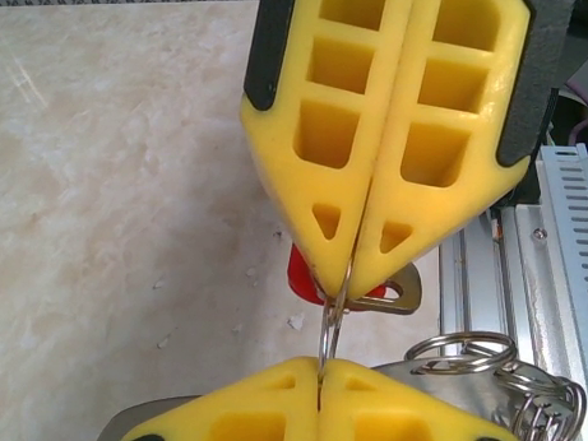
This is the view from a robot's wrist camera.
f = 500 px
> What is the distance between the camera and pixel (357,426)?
Its depth is about 0.07 m.
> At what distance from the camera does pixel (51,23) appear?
About 0.69 m from the camera.
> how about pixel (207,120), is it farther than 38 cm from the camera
Yes.
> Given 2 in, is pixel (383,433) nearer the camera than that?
No.
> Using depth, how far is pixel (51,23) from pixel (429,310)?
Looks like 0.64 m.
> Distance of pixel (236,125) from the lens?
The camera is 0.51 m from pixel (236,125).
